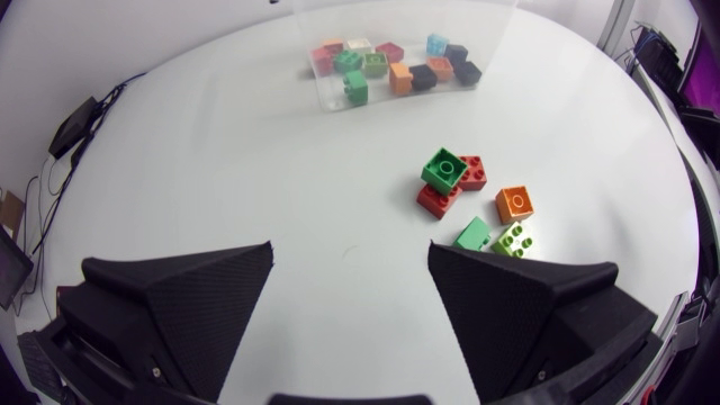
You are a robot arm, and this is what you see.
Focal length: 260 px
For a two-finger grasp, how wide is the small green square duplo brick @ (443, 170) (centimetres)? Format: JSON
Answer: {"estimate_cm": 3.2}
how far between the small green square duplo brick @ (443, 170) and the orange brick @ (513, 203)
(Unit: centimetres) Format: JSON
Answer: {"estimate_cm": 8.1}
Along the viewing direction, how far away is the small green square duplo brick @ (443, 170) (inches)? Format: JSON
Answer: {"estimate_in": 9.0}
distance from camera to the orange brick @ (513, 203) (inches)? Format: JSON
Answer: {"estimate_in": 8.4}
